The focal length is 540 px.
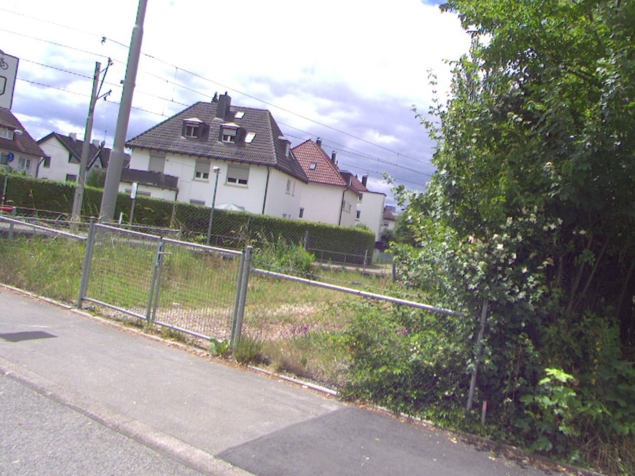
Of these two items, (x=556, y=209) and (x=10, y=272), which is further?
(x=10, y=272)

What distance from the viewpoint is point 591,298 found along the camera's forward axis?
4.87m

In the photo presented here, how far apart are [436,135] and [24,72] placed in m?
5.37

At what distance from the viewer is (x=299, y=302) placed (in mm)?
10980

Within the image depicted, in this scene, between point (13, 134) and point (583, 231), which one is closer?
point (583, 231)

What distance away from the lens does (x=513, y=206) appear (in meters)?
4.54

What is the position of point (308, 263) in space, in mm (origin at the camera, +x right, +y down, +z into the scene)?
(-208, 689, 14992)

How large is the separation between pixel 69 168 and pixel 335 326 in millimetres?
71087

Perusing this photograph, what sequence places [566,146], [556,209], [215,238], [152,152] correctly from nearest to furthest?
[566,146] → [556,209] → [215,238] → [152,152]

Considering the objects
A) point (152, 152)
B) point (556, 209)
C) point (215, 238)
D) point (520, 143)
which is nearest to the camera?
point (556, 209)

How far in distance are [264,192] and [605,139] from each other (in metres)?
37.8

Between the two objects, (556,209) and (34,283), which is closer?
(556,209)

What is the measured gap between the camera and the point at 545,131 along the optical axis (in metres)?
4.18

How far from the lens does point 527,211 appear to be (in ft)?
14.5

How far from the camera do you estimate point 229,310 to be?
353 inches

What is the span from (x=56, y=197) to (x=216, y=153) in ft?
53.9

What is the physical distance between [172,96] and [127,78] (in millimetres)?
5231

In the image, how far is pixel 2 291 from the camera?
8482 mm

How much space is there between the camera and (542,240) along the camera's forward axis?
4422mm

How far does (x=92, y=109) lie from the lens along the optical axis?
2318 cm

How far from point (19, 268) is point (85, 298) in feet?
6.36

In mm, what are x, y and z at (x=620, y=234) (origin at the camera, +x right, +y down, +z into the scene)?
(2605, -25, 4416)

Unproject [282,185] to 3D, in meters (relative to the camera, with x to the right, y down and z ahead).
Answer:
(-2.67, -4.09, 43.97)
